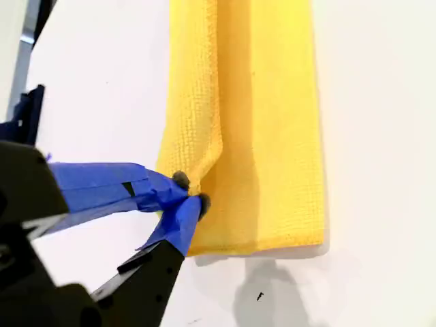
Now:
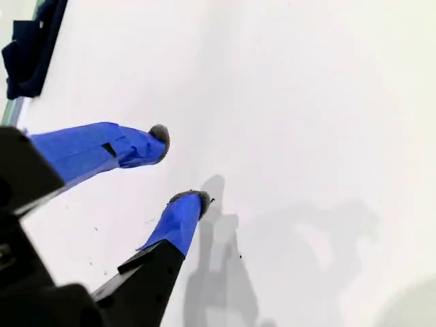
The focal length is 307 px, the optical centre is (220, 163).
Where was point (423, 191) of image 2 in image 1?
out of view
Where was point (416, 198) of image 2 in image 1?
out of view
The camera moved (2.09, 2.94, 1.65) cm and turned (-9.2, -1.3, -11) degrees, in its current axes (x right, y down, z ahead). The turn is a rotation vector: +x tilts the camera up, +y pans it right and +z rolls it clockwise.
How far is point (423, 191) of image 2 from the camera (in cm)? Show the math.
Same point in image 1: out of view, so can't triangulate
Estimated depth ~ 10.5 cm
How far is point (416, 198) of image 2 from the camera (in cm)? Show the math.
Same point in image 1: out of view, so can't triangulate
Estimated depth ~ 10.6 cm
